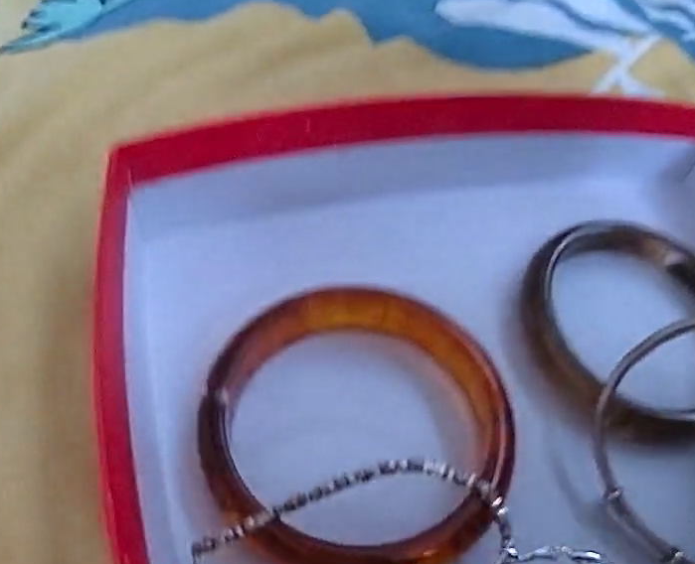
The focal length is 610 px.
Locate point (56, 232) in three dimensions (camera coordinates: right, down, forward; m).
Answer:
(-0.094, -0.021, 0.183)

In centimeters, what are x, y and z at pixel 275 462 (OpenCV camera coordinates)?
(-1.7, 4.1, 13.8)

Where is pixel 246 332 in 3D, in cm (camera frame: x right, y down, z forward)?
(-2.5, 1.2, 14.9)

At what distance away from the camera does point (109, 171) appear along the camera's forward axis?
0.148 metres

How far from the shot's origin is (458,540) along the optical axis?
121 mm

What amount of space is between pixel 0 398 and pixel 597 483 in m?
0.163

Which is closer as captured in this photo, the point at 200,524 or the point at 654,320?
the point at 200,524

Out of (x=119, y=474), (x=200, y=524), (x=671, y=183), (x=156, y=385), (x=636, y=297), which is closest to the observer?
(x=119, y=474)

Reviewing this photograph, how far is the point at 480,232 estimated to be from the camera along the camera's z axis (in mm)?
182

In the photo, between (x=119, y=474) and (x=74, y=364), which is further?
(x=74, y=364)

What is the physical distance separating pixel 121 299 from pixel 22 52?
0.669 ft

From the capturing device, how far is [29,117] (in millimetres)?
221

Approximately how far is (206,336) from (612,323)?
4.49 inches

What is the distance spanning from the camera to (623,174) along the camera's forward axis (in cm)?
20.0

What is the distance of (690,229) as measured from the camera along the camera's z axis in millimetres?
191

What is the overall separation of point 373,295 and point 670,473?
92 mm

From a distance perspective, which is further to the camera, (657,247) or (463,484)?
(657,247)

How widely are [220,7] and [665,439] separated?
0.857ft

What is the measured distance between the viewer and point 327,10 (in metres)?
0.264

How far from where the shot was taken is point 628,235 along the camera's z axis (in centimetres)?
18.0

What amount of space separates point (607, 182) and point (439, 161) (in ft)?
0.207

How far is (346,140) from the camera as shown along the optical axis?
0.567 feet

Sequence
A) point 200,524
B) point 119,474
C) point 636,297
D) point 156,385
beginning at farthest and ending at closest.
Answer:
point 636,297
point 156,385
point 200,524
point 119,474
